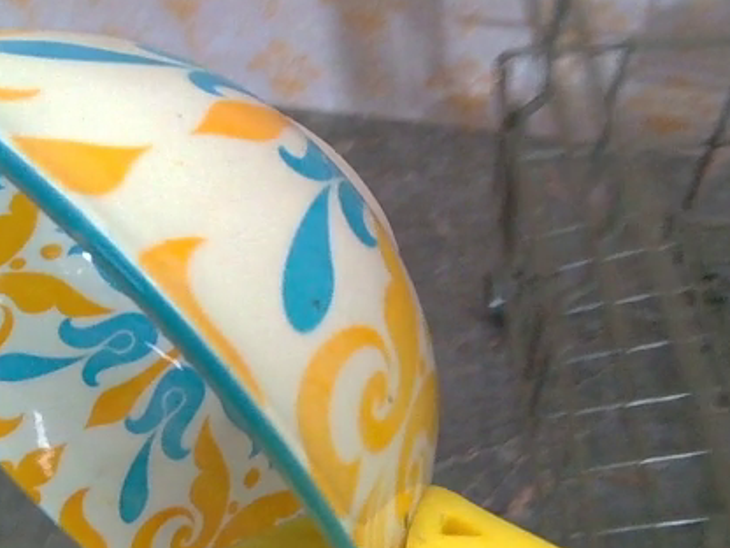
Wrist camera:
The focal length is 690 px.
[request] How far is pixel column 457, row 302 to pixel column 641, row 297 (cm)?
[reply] The vector from pixel column 457, row 302 to pixel column 641, row 297 has a length of 11.4 cm.
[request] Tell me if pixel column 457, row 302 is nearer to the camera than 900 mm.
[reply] yes
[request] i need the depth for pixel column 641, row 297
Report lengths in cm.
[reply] Pixel column 641, row 297 appears at a camera distance of 41.5 cm.
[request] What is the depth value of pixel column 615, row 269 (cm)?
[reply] Seen from the camera, pixel column 615, row 269 lies at a depth of 43.2 cm.
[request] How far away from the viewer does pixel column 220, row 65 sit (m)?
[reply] Pixel column 220, row 65 sits 0.550 m from the camera.
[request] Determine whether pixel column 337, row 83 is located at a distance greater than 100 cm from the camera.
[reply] no
